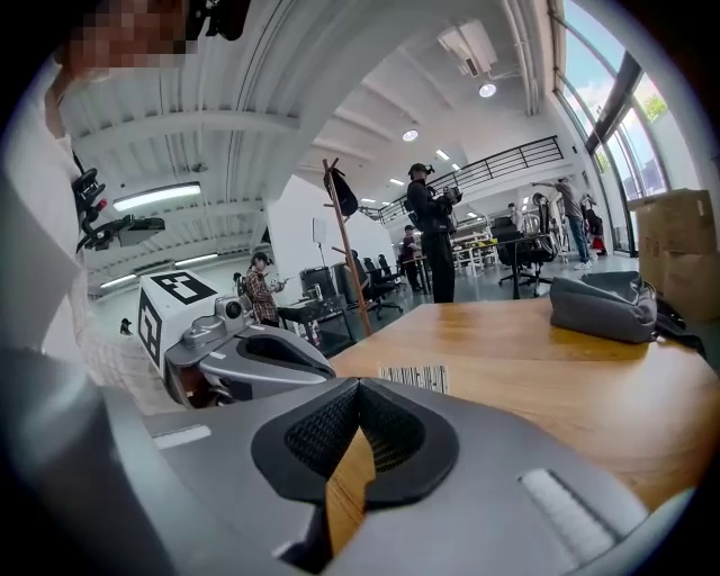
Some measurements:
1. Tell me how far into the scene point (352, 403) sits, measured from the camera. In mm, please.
92 millimetres.
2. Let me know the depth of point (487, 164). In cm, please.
365.7 centimetres.
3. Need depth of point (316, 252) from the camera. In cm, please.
332.9 centimetres.
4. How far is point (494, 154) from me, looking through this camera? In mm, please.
3475 millimetres.
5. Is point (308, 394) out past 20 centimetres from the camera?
No.
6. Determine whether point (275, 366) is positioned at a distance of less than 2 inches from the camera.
No.
